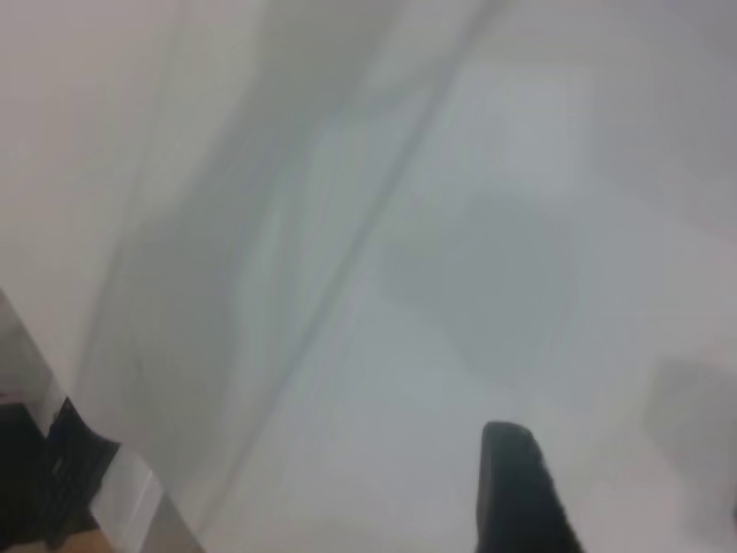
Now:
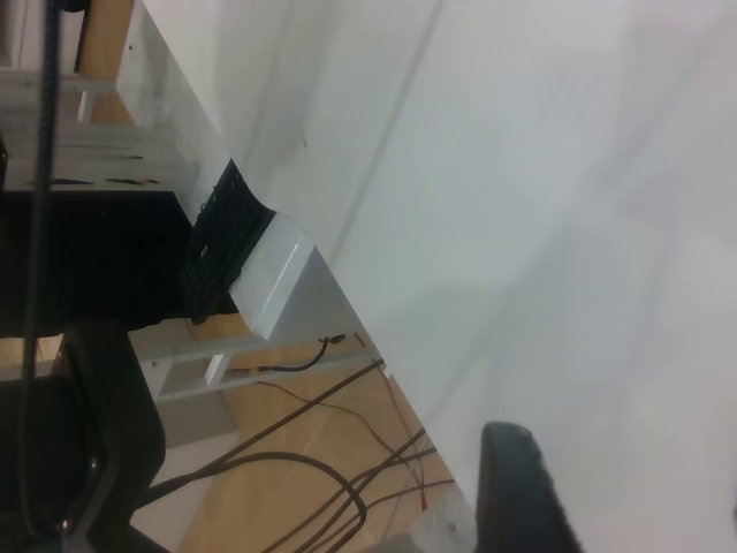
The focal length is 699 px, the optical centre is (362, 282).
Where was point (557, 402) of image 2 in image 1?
out of view
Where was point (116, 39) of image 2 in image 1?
out of view
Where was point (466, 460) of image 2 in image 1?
out of view
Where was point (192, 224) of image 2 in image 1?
[45, 435]
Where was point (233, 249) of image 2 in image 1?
[91, 460]
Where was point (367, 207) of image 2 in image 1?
[214, 436]
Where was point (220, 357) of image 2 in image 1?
out of view
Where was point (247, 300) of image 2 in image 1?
[109, 516]
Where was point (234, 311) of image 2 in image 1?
[96, 530]
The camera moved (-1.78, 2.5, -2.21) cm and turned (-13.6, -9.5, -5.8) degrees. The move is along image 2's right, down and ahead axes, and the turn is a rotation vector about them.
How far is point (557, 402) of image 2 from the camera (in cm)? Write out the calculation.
Match in image 1: out of view, so can't triangulate
Depth by eye ≈ 27.2 cm
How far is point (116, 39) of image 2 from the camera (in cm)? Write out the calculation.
Match in image 1: out of view, so can't triangulate
Depth by eye ≈ 242.1 cm
